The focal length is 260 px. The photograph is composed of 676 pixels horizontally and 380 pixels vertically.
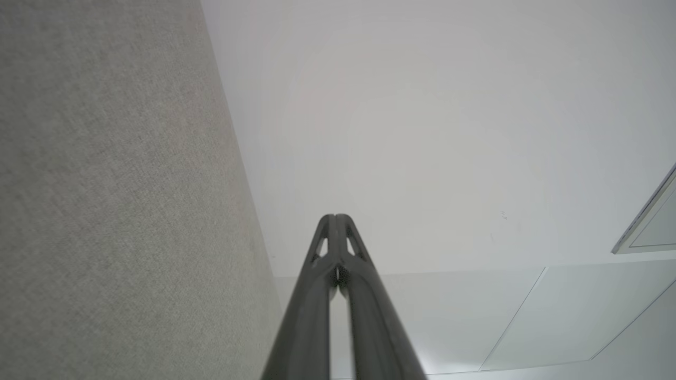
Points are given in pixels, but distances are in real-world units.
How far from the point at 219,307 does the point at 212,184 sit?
12.9 centimetres

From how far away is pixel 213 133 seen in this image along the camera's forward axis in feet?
0.94

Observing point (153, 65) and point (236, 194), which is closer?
point (153, 65)

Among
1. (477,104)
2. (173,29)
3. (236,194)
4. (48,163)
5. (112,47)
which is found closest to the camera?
(48,163)

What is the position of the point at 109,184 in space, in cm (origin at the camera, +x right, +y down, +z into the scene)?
(-14.2, 0.3, 15.7)

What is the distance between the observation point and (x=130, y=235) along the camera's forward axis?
0.558 ft

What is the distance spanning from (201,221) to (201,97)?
13.0 cm

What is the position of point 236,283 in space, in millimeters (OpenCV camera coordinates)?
(-119, 124, 303)

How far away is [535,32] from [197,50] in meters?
0.47

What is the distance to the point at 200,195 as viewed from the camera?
250 millimetres

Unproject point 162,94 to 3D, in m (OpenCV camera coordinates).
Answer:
(-0.143, -0.071, 0.209)

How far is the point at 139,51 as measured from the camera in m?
0.19

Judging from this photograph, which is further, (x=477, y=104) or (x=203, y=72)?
(x=477, y=104)

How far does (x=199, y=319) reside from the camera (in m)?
0.23

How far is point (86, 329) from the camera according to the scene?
13.7 cm

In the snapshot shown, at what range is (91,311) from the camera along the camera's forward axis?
0.14 meters

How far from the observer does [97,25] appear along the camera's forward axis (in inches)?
6.01

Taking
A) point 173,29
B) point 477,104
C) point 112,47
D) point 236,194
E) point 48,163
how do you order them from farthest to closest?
1. point 477,104
2. point 236,194
3. point 173,29
4. point 112,47
5. point 48,163

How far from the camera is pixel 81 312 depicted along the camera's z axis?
13.5 centimetres

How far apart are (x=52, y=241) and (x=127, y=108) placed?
94 millimetres

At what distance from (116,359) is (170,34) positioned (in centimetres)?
25.6

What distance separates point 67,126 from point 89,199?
4.2 cm

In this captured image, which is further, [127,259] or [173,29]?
[173,29]
